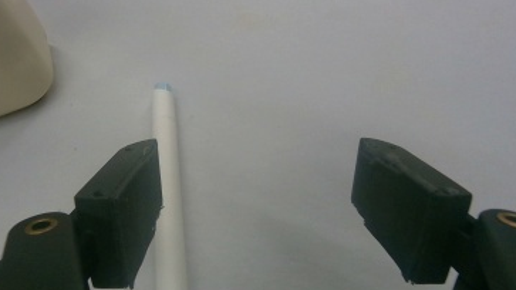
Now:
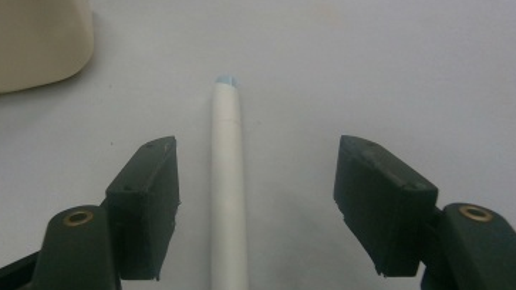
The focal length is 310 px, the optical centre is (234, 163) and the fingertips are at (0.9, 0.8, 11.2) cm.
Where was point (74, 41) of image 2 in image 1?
[35, 72]
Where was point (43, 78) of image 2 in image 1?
[14, 105]
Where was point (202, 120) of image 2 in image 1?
[145, 124]
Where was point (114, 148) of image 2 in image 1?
[78, 156]
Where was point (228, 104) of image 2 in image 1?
[164, 107]
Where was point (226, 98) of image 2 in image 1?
[162, 102]
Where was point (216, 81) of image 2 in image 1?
[154, 88]
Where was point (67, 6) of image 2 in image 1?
[25, 45]
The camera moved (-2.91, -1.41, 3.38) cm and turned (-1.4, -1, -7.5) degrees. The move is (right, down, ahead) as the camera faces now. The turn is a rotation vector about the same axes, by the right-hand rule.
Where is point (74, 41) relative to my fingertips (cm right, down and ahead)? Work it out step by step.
Match in image 1: (35, 72)
Lens distortion: small, but there's too little parallax to triangulate reliably
Depth by eye ≈ 14.0 cm
Right of the camera = (x − centre x) × depth / focal length = (74 − 234) × 14.0 / 310 = -7.2 cm
Down from the camera = (y − centre y) × depth / focal length = (41 − 163) × 14.0 / 310 = -5.5 cm
From the fingertips = (right, down, depth) − fingertips = (-7.2, -5.5, 14.0) − (0.9, 0.8, 11.2) = (-8.1, -6.3, 2.8) cm
Between the fingers? no
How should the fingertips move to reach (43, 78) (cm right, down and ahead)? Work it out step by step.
Match in image 1: (14, 105)
Lens distortion: small, but there's too little parallax to triangulate reliably
Depth by eye ≈ 14.5 cm
Right of the camera ≈ -9.1 cm
Down from the camera ≈ -4.0 cm
From the fingertips = (right, down, depth) − fingertips = (-9.1, -4.0, 14.5) − (0.9, 0.8, 11.2) = (-10.0, -4.8, 3.3) cm
Between the fingers? no
